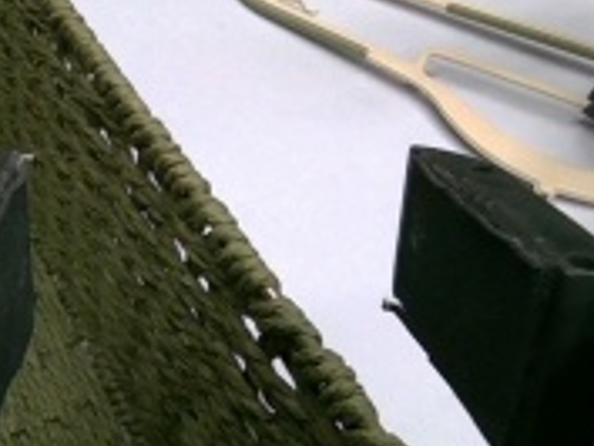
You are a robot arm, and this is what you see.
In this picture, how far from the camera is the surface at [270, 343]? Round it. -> 6 inches
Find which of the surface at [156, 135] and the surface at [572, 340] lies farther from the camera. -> the surface at [156, 135]
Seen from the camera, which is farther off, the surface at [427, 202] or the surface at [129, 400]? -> the surface at [129, 400]
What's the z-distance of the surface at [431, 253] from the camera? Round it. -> 4 inches
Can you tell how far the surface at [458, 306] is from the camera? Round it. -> 4 inches
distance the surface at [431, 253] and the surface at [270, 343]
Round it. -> 2 inches
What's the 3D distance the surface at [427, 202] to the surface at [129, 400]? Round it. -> 6 inches
